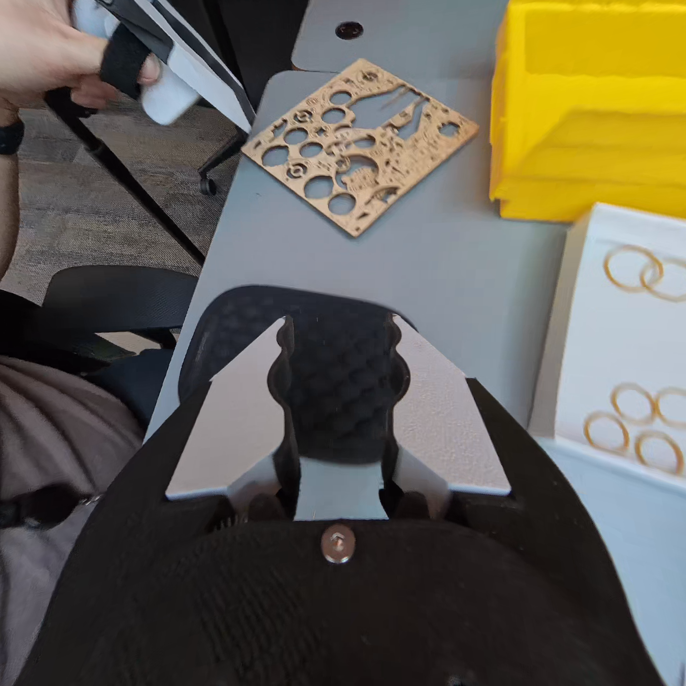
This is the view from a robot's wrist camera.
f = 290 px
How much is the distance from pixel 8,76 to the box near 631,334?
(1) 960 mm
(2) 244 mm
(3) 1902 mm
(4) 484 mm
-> (4) 484 mm
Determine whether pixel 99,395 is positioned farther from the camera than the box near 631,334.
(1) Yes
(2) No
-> (1) Yes
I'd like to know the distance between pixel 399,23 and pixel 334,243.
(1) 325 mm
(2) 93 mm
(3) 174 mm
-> (1) 325 mm
